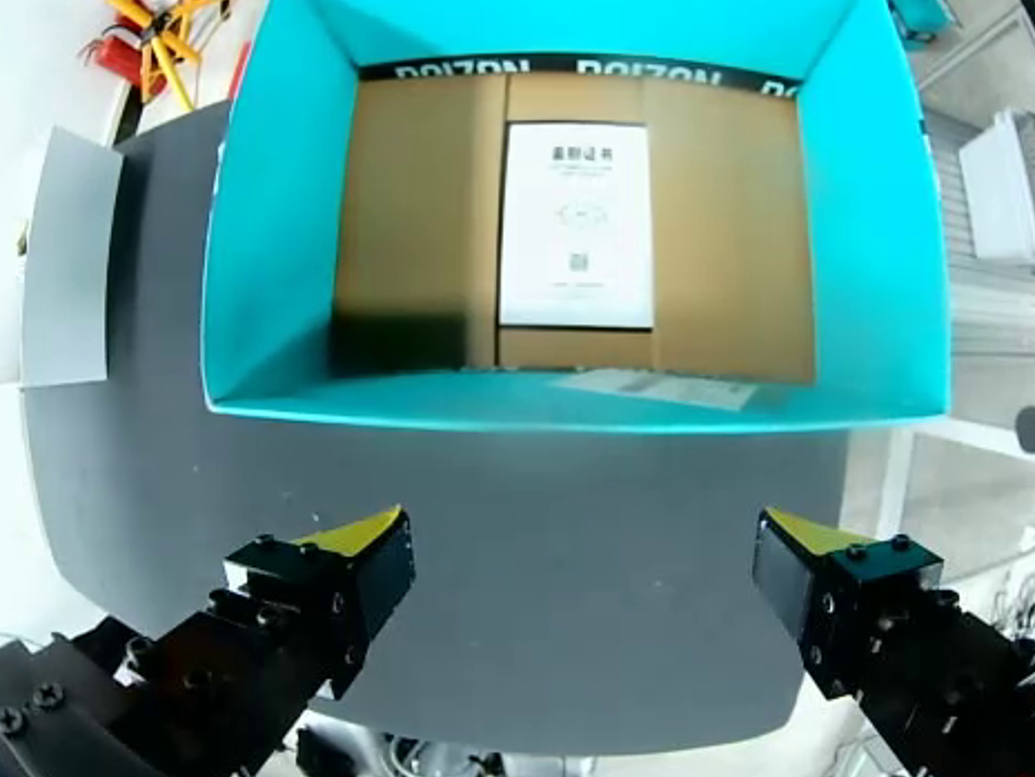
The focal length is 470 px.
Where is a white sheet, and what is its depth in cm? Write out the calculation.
Location: (575, 230)
Endpoints: (500, 224), (649, 226)
Size in the image = √((649 − 500)² + (226 − 224)²) = 149 px
Real size ≈ 11.3 cm
Distance = focal length × real size ÷ size in the image = 470 × 11.3 ÷ 149 = 35.6 cm
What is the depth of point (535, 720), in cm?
35.4
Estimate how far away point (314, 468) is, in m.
0.348
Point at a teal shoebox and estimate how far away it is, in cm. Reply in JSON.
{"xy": [566, 5], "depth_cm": 25.6}
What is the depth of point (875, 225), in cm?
25.4
